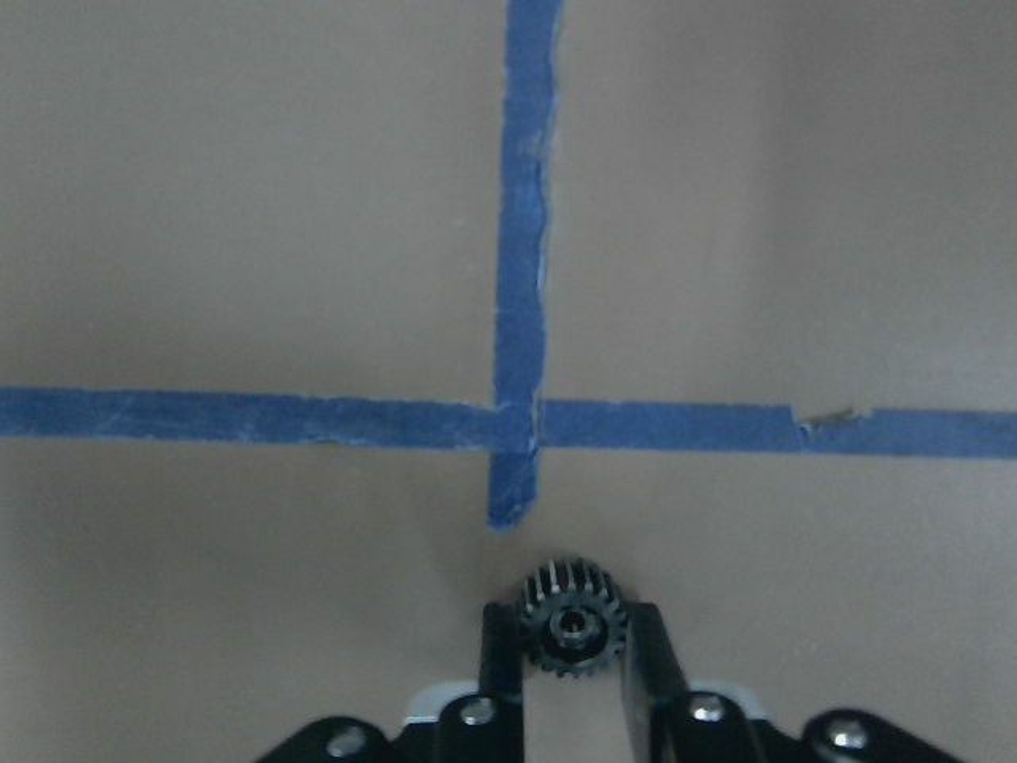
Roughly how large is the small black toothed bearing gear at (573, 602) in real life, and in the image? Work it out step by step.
Actual span ≈ 2.3 cm
Edges: (573, 560), (573, 674)
Span in the image = 674 − 560 = 114 px
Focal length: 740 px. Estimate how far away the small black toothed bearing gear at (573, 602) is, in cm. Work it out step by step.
Distance from the camera = focal length × actual span ÷ span in the image = 740 × 2.3 ÷ 114 = 14.9 cm
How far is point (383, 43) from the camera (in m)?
0.13
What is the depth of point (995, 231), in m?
0.14
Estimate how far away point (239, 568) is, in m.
0.15
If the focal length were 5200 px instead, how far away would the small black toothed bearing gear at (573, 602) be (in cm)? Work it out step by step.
Distance from the camera = focal length × actual span ÷ span in the image = 5200 × 2.3 ÷ 114 = 104.9 cm
